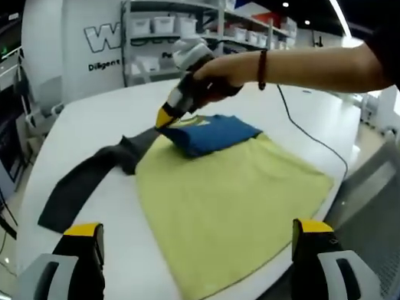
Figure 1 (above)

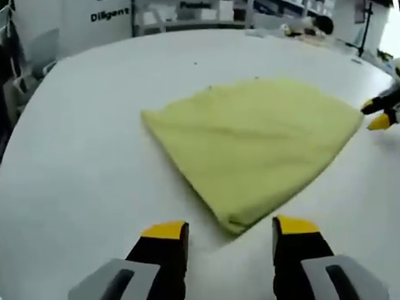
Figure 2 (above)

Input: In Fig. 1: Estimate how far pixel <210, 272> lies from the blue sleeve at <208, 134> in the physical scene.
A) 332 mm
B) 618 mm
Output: A
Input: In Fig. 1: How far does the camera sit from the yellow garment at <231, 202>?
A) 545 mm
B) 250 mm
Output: B
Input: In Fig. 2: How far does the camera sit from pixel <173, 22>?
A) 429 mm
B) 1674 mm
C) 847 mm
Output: B
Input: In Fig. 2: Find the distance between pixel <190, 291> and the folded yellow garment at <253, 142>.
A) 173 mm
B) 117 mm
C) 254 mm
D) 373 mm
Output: A
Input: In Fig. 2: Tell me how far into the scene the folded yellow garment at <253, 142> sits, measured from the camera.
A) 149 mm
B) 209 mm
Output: B
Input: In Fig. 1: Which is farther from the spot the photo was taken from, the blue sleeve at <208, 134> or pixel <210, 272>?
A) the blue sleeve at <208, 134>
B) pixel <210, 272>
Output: A
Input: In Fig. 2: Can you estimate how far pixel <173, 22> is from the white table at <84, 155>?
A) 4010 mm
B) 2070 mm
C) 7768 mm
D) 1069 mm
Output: B
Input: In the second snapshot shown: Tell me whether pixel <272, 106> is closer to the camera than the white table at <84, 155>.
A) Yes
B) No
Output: B
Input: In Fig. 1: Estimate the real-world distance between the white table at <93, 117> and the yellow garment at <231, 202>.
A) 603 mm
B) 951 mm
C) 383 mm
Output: A
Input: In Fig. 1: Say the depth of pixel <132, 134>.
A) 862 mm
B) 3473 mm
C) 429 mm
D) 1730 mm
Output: C
